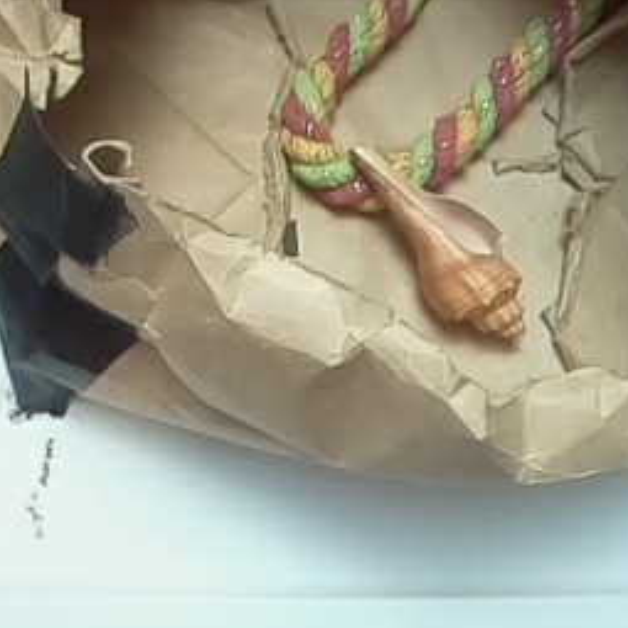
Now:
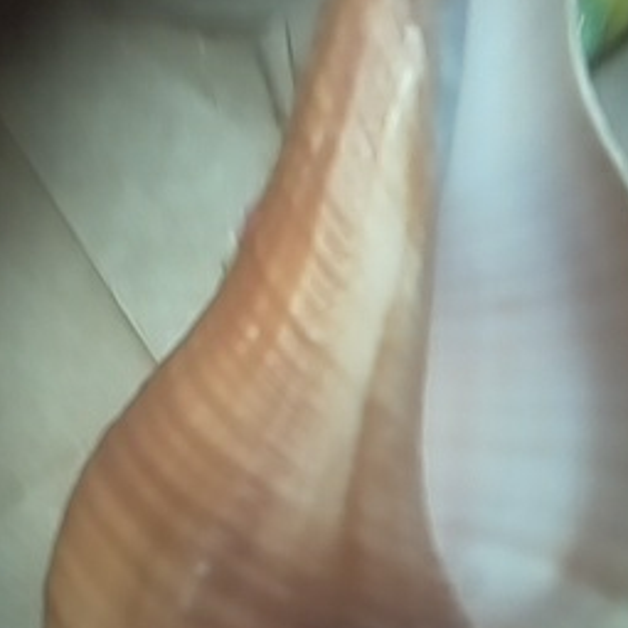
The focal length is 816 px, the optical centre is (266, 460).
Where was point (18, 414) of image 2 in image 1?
[173, 210]
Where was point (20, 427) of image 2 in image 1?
[175, 216]
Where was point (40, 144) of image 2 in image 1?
[155, 73]
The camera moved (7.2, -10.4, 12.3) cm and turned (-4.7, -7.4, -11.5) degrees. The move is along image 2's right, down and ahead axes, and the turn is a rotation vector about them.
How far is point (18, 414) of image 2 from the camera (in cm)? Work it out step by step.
Same point in image 1: (173, 210)
Lens distortion: small
Without the rotation = (173, 210) rotated by (4.7, 7.4, 11.5) degrees = (337, 132)
Shift in x = 337 - 18 = 319 px
Pixels from centre = 337 - 266 = 71 px
Depth = (focal length * move right - pixels from centre * move ahead) / shift = (816 * 7.2 - 71 * 12.3) / 319 = (5875.2 - 873.3) / 319 = 5001.9 / 319 = 15.7 cm
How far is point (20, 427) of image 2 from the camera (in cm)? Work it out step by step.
Same point in image 1: (175, 216)
Lens distortion: small
Without the rotation = (175, 216) rotated by (4.7, 7.4, 11.5) degrees = (338, 139)
Shift in x = 338 - 20 = 318 px
Pixels from centre = 338 - 266 = 72 px
Depth = (focal length * move right - pixels from centre * move ahead) / shift = (816 * 7.2 - 72 * 12.3) / 318 = (5875.2 - 885.6) / 318 = 4989.6 / 318 = 15.7 cm
